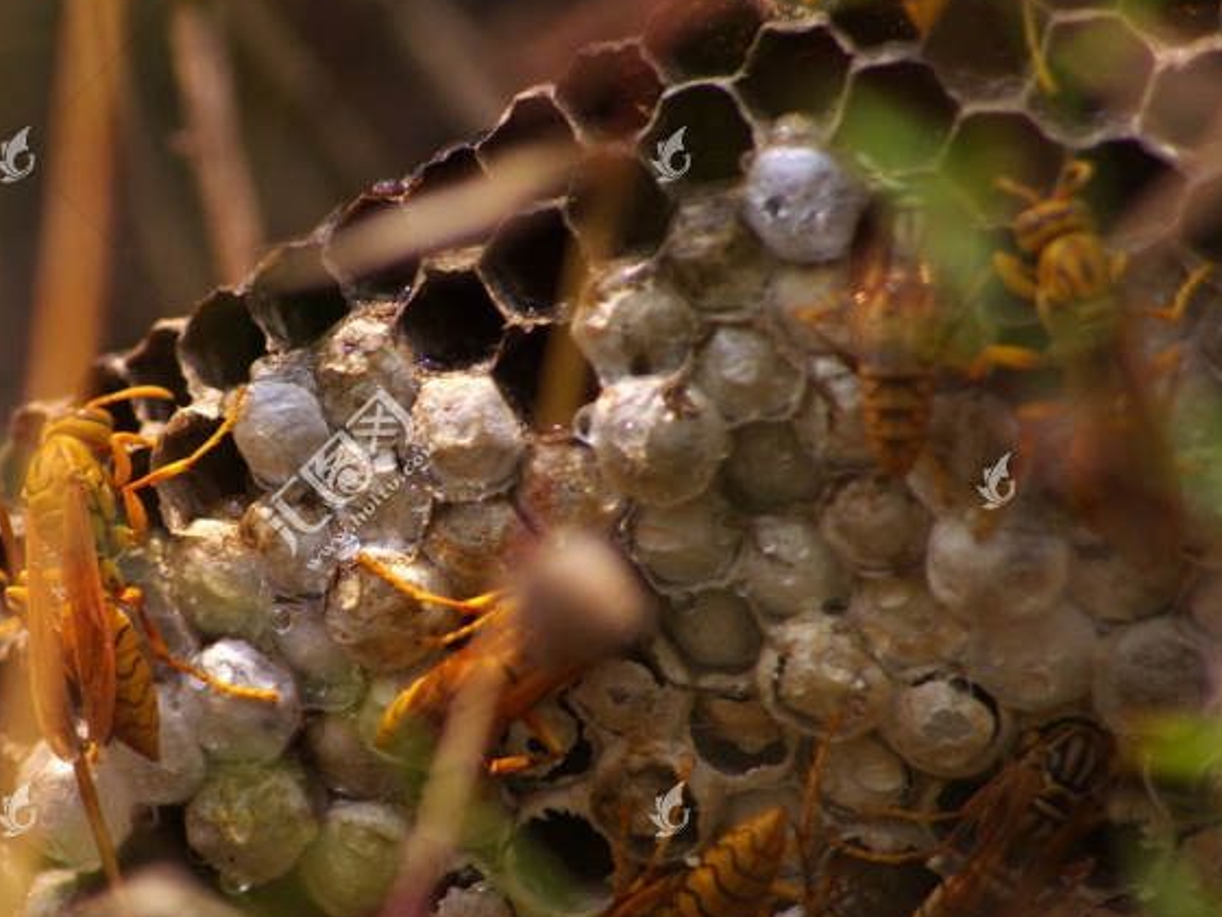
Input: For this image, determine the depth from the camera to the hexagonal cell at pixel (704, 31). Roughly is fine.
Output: approximately 5 in
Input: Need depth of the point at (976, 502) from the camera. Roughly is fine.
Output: approximately 5 in
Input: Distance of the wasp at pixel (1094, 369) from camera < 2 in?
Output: no
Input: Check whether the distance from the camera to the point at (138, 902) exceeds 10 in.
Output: no
